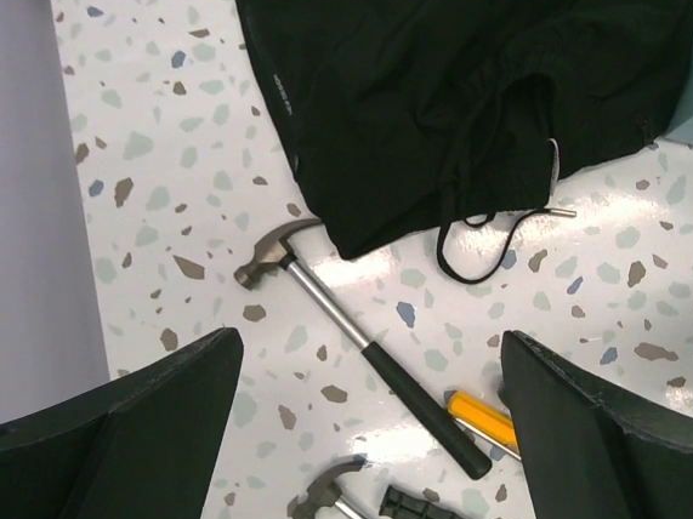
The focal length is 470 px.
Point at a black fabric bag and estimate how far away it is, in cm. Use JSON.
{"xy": [427, 87], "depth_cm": 34.2}
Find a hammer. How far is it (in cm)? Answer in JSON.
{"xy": [273, 254], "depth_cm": 36.8}
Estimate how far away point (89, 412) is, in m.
0.080
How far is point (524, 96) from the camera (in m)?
0.303
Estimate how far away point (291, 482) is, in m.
0.370
